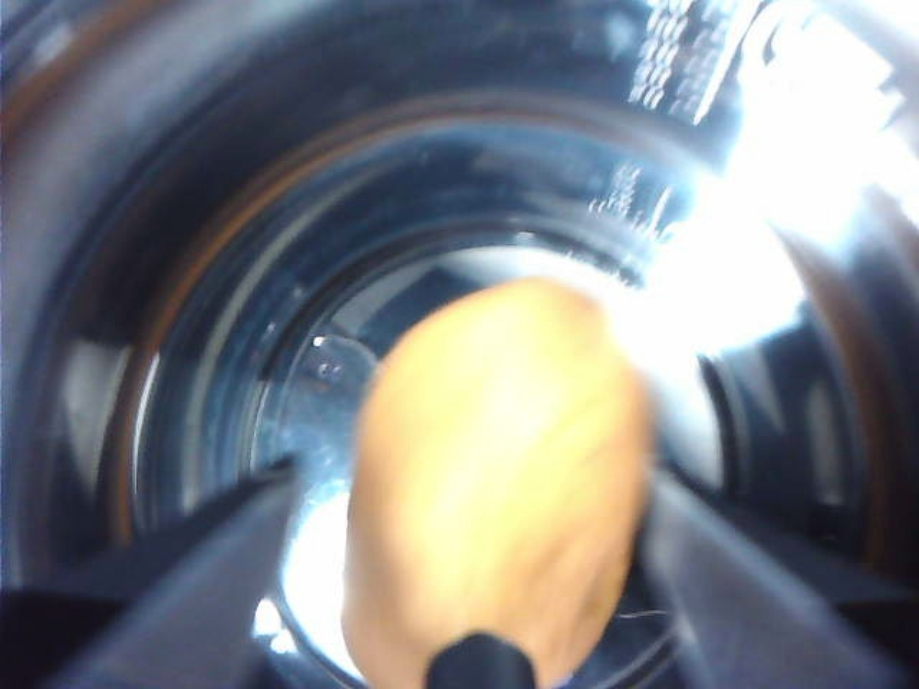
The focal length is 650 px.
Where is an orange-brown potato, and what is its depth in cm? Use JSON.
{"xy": [501, 432], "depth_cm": 10.5}
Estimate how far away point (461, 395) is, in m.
0.108
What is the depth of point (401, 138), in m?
0.152
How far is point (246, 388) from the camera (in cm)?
17.8
